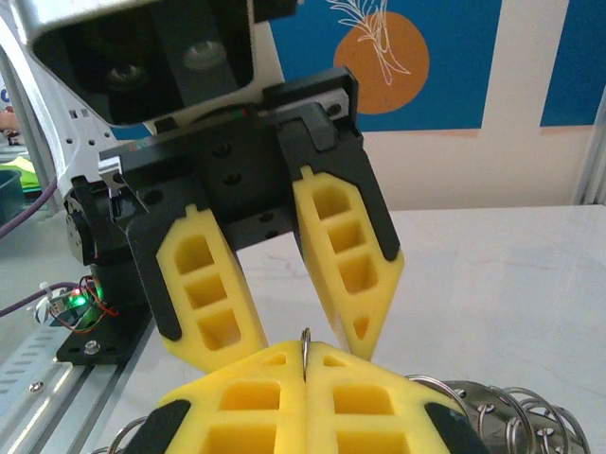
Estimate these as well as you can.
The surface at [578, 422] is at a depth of 0.282 metres.
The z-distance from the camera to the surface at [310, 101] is 0.136 metres.
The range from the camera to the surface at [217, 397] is 0.066 metres.
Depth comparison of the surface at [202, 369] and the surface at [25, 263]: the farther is the surface at [25, 263].
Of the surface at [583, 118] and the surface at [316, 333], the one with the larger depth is the surface at [583, 118].
